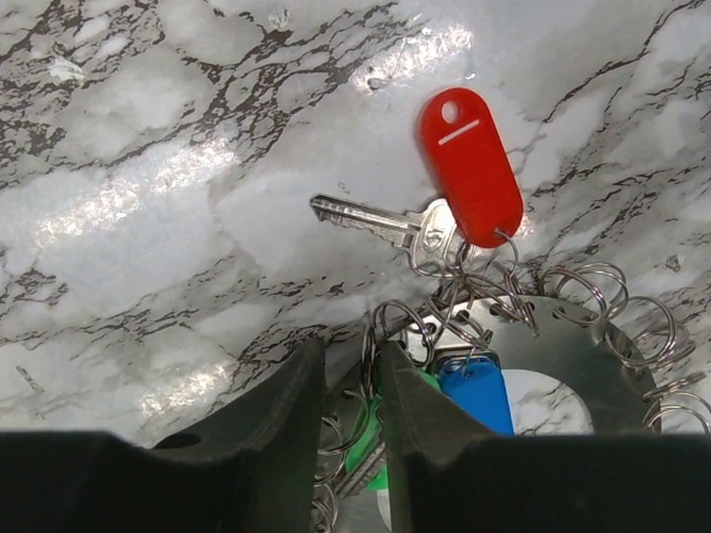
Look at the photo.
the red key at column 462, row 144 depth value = 138 millimeters
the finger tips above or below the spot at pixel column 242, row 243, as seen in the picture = Below
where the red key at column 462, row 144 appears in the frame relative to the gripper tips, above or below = Above
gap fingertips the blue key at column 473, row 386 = 42 millimeters
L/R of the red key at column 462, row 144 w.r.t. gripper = Right
